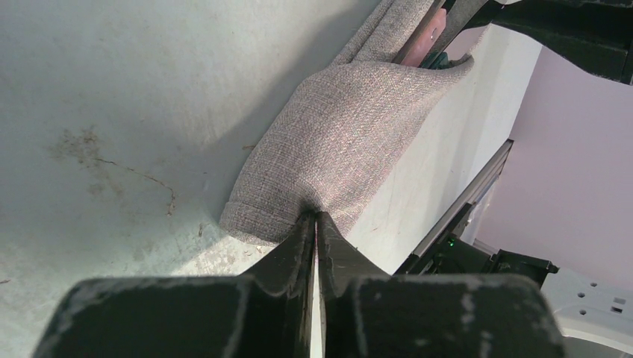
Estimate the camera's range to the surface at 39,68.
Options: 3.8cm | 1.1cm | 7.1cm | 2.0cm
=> 7.1cm
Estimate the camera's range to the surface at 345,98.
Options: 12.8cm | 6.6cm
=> 12.8cm
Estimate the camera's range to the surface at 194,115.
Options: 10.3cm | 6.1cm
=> 10.3cm
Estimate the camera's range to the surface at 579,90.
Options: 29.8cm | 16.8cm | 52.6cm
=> 52.6cm
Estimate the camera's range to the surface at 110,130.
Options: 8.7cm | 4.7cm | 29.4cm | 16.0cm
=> 8.7cm
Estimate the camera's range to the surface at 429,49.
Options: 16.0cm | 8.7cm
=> 16.0cm
